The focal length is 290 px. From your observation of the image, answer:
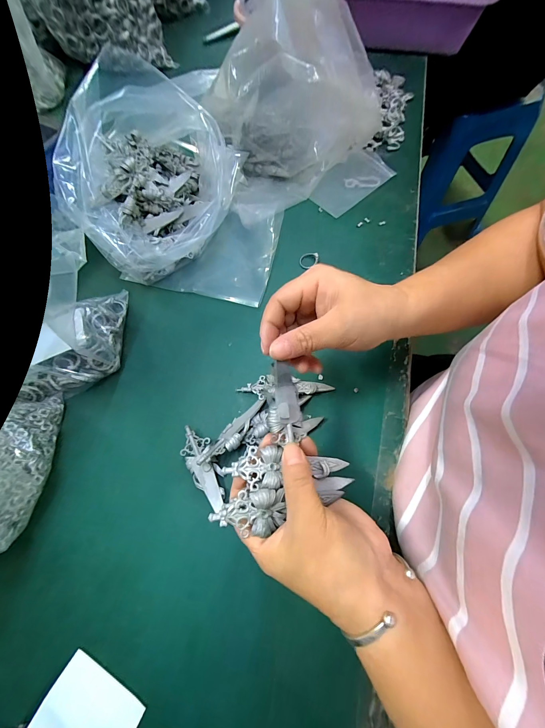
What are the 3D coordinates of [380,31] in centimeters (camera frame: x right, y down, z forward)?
(18.6, -57.3, 49.8)

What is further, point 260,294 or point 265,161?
point 265,161

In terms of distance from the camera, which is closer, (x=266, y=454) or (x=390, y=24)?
(x=266, y=454)

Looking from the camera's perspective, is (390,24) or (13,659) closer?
(13,659)

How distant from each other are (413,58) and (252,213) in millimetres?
461

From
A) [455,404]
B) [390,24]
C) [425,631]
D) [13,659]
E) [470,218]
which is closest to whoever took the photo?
[425,631]

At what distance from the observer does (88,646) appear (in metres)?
0.246

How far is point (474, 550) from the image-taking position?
0.580 feet

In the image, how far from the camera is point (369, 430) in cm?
30.2

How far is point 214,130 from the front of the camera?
1.168ft

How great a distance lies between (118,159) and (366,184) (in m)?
0.328

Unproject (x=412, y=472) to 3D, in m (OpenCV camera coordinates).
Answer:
(0.127, 0.098, 0.261)

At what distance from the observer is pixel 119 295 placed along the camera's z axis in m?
0.377

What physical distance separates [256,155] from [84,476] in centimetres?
47.4

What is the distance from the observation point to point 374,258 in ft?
1.246

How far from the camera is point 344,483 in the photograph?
0.222 meters

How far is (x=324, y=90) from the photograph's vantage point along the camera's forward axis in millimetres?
331

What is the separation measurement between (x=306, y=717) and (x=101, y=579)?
20.6 centimetres

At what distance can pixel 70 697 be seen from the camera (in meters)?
0.229

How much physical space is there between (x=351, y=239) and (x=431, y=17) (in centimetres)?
41.8

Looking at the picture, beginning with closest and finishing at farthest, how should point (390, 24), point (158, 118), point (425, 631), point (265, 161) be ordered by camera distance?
point (425, 631) < point (158, 118) < point (265, 161) < point (390, 24)

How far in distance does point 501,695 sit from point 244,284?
1.236 feet

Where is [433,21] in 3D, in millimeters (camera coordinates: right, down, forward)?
(261, -555, 468)
